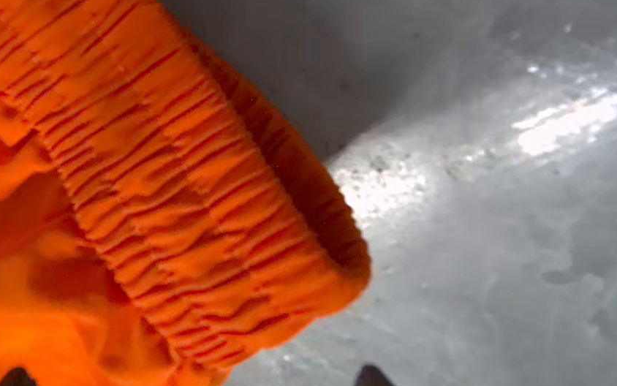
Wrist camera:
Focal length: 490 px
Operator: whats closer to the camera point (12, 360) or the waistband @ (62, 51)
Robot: waistband @ (62, 51)
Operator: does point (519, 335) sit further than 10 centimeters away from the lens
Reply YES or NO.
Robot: YES
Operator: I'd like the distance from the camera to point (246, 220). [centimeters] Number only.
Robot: 10.6
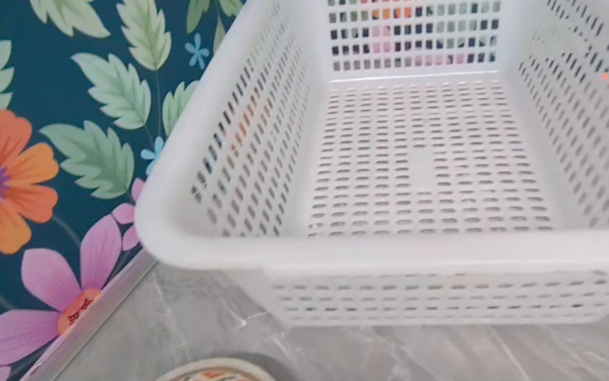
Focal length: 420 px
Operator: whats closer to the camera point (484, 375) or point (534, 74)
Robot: point (484, 375)
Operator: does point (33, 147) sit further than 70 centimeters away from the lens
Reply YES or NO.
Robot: NO
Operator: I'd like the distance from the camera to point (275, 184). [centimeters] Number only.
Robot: 30.1
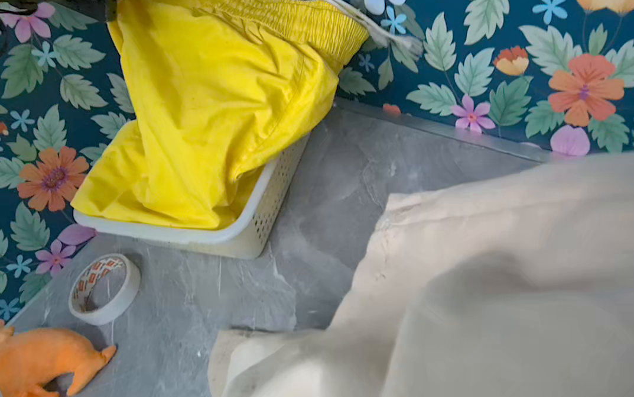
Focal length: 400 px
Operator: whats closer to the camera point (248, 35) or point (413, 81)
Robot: point (248, 35)
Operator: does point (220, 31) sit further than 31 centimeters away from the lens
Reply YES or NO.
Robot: YES
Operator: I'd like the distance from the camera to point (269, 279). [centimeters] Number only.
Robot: 49.0
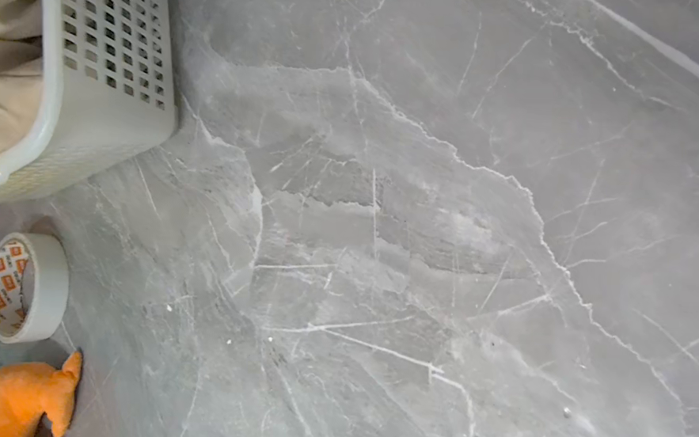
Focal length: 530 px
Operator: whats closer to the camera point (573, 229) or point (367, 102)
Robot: point (573, 229)
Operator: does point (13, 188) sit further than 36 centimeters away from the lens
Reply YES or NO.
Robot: YES
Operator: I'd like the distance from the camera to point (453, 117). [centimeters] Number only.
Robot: 29.3
